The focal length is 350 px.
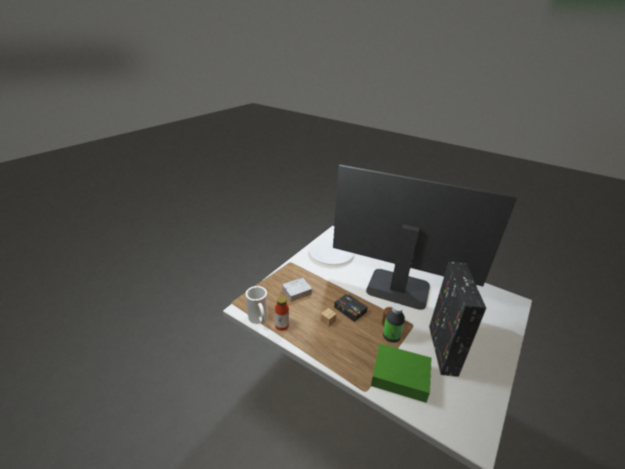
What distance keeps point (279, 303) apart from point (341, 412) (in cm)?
85.9

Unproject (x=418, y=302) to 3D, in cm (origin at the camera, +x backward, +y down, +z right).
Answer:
(-126.7, 24.2, 38.0)

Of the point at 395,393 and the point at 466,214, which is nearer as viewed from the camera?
the point at 395,393

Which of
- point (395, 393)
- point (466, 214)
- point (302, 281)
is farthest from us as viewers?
point (302, 281)

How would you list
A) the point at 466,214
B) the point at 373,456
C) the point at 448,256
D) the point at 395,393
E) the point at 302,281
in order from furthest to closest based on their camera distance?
the point at 373,456, the point at 302,281, the point at 448,256, the point at 466,214, the point at 395,393

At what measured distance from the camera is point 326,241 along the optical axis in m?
1.572

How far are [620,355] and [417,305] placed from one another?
159.7 centimetres

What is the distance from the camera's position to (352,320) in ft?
3.900

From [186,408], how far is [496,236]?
1.503 m

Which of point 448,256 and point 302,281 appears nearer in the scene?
point 448,256

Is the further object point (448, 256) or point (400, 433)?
point (400, 433)

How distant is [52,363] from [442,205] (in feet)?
6.641

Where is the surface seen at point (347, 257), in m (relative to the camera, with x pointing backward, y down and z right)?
(-1.477, 0.096, 0.145)

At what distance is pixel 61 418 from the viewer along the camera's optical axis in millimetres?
1576

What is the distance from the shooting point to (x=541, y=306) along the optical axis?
7.528 feet

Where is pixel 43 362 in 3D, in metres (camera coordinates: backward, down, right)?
(-1.817, 0.657, -1.384)

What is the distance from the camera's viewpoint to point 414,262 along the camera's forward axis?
125.2 centimetres

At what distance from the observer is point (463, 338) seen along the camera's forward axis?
36.87 inches

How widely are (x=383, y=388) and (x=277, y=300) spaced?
39.4 centimetres

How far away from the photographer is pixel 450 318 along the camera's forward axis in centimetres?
98.0

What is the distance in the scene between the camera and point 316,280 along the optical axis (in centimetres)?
136.6

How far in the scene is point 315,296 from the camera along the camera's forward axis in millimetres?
1287

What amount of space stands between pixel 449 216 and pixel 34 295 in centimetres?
248.4
